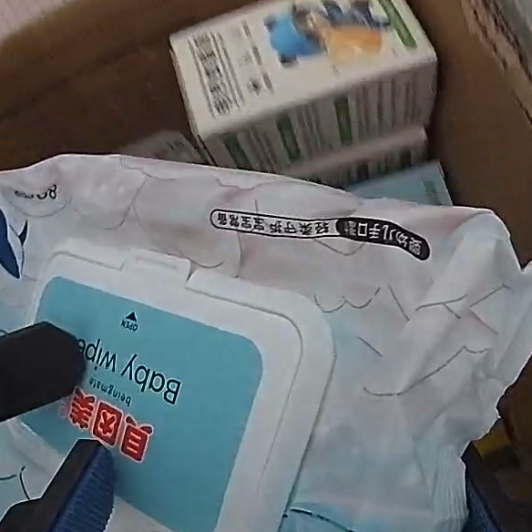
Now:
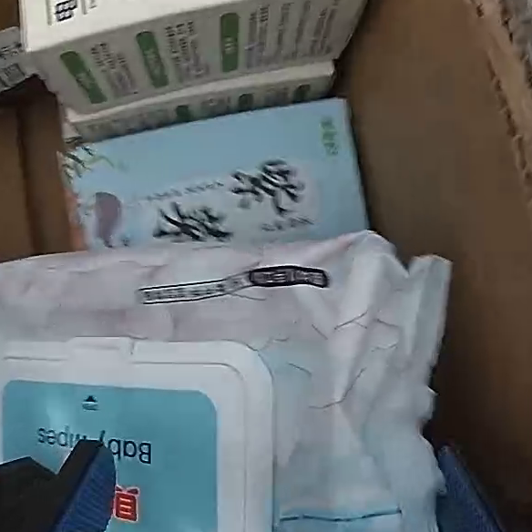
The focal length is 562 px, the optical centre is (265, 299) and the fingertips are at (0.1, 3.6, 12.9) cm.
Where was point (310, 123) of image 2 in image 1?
[415, 182]
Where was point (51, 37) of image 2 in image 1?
[215, 127]
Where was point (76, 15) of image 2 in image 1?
[231, 109]
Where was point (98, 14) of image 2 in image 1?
[247, 106]
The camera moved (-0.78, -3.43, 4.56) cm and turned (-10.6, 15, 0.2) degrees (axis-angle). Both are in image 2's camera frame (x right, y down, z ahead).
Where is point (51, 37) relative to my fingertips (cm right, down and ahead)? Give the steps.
Match in image 1: (215, 127)
Lens distortion: too large to triangulate
Estimated depth: about 13.8 cm
Right of the camera: about -6.1 cm
Down from the camera: about -7.4 cm
From the fingertips = (right, down, depth) - fingertips = (-6.1, -7.4, 13.8) - (0.1, 3.6, 12.9) = (-6.2, -11.0, 0.9) cm
Would closing now pinch that exact spot? no
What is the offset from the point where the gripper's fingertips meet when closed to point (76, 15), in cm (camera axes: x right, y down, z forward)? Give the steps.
Match in image 1: (231, 109)
Lens distortion: too large to triangulate
Estimated depth: about 13.9 cm
Right of the camera: about -5.4 cm
Down from the camera: about -8.1 cm
From the fingertips = (right, down, depth) - fingertips = (-5.4, -8.1, 13.9) - (0.1, 3.6, 12.9) = (-5.5, -11.7, 1.0) cm
Would closing now pinch that exact spot? no
